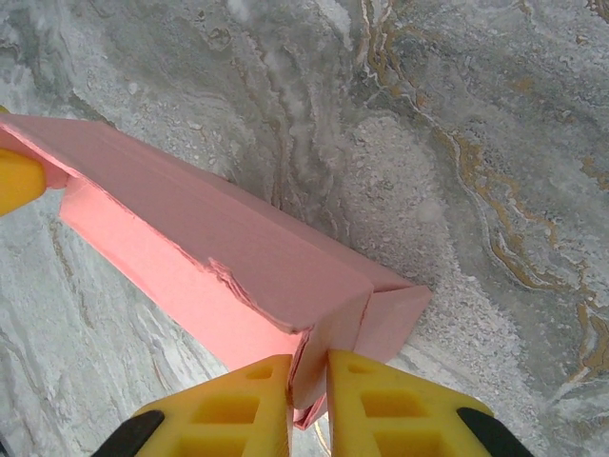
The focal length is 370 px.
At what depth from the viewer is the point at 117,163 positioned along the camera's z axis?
14.2 cm

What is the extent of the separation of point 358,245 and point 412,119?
0.075 meters

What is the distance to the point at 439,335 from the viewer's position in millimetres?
189

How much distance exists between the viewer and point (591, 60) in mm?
167

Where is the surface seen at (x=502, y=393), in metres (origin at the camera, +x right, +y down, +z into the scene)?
(0.093, 0.078, 0.174)

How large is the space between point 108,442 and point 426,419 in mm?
51

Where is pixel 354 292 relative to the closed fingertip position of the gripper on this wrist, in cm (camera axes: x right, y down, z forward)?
(1.2, -1.8, 0.6)

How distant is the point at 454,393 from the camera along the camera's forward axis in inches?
2.71

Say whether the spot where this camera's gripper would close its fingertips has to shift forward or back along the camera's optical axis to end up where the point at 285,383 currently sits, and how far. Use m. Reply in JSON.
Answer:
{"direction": "back", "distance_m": 0.018}

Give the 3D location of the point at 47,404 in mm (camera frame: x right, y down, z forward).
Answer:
(-237, 161, 337)

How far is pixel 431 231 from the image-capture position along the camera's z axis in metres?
0.194

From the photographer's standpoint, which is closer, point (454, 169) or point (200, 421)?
point (200, 421)

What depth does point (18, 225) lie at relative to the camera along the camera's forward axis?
0.379m

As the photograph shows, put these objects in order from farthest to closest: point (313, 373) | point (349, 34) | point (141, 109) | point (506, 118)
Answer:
1. point (141, 109)
2. point (349, 34)
3. point (506, 118)
4. point (313, 373)

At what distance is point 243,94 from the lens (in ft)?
0.842

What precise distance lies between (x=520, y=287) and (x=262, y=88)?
194mm

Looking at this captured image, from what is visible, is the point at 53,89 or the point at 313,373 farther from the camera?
the point at 53,89

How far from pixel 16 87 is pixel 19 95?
0.48 inches

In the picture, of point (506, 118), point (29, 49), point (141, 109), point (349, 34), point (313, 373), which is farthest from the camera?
point (29, 49)

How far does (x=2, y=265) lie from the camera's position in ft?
1.276

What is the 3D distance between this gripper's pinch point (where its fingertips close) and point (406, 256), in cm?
12.0

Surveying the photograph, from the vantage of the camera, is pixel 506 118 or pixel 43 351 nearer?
pixel 506 118

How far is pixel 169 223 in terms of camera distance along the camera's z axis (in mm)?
110

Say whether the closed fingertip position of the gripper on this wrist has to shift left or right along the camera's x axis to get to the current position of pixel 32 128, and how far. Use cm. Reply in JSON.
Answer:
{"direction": "left", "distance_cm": 11.3}

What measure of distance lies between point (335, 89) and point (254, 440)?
206 mm

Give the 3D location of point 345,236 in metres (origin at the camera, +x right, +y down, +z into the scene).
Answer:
(0.023, 0.004, 0.215)

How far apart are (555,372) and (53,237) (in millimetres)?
400
